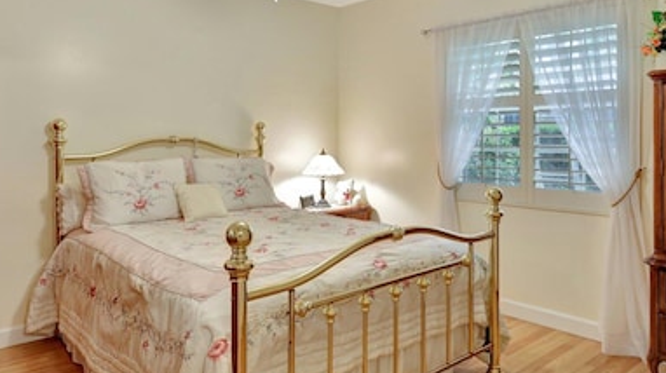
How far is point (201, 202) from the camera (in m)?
3.432
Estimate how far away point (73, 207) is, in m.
3.336
